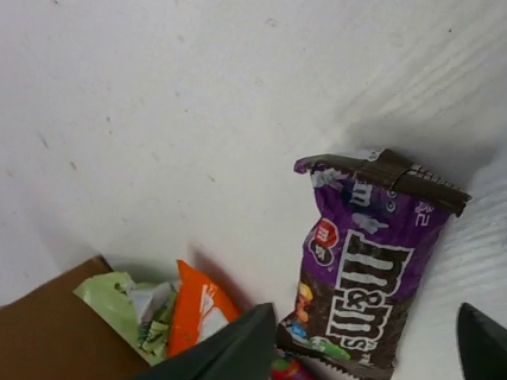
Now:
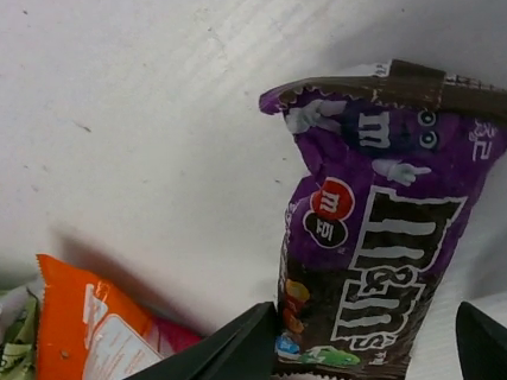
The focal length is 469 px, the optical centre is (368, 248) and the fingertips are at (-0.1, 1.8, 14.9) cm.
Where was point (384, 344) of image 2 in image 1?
[367, 348]
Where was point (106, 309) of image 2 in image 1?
[212, 303]
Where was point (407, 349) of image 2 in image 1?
[390, 358]
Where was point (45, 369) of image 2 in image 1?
[173, 345]
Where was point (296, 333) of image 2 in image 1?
[303, 322]
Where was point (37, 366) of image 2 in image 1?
[169, 342]
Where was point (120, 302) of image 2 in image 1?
[221, 299]
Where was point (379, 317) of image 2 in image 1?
[361, 325]
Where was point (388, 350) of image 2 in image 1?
[371, 354]
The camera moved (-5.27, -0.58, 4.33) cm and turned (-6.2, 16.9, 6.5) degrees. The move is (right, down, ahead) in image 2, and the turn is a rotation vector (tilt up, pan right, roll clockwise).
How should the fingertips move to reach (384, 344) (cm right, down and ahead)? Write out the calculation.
In image 1: (367, 348)
Lens distortion: small
With the camera's turn undone = (367, 348) rotated by (6.2, -16.9, -6.5) degrees = (235, 306)
Shift in x = 235 − 384 = -149 px
Pixels from centre = 235 − 368 = -133 px
Depth = (focal length × move right − pixels from centre × move ahead) / shift = (469 × (-5.27) − (-133) × 4.33) / (-149) = (-2471.63 − (-575.89)) / (-149) = -1895.74 / (-149) = 12.7 cm
Right of the camera = (x − centre x) × depth / focal length = (384 − 368) × 12.7 / 469 = 0.4 cm
Down from the camera = (y − centre y) × depth / focal length = (344 − 248) × 12.7 / 469 = 2.6 cm
Offset = (right, down, depth) − fingertips = (0.4, 2.6, 12.7) − (-0.1, 1.8, 14.9) = (0.5, 0.8, -2.2) cm
Between the fingers? maybe
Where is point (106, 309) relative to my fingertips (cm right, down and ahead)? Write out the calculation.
In image 1: (212, 303)
Lens distortion: small
With the camera's turn undone = (212, 303) rotated by (6.2, -16.9, -6.5) degrees = (45, 285)
Shift in x = 45 − 106 = -61 px
Pixels from centre = 45 − 368 = -323 px
Depth = (focal length × move right − pixels from centre × move ahead) / shift = (469 × (-5.27) − (-323) × 4.33) / (-61) = (-2471.63 − (-1398.59)) / (-61) = -1073.04 / (-61) = 17.6 cm
Right of the camera = (x − centre x) × depth / focal length = (106 − 368) × 17.6 / 469 = -9.8 cm
Down from the camera = (y − centre y) × depth / focal length = (309 − 248) × 17.6 / 469 = 2.3 cm
Offset = (right, down, depth) − fingertips = (-9.8, 2.3, 17.6) − (-0.1, 1.8, 14.9) = (-9.7, 0.5, 2.7) cm
Between the fingers? no
